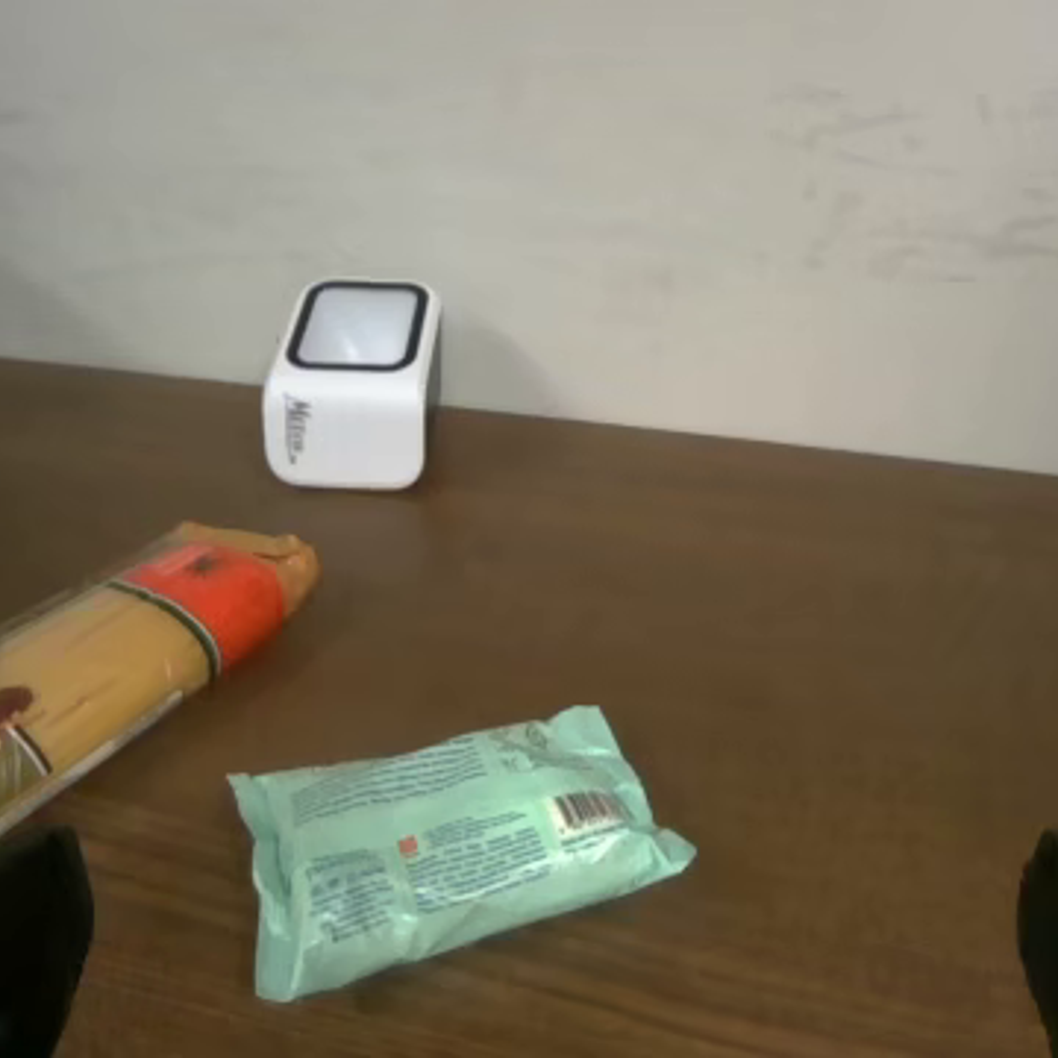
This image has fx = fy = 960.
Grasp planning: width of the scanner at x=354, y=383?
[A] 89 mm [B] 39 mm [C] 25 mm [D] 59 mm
[A] 89 mm
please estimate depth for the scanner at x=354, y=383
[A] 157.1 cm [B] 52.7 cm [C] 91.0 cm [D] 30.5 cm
[B] 52.7 cm
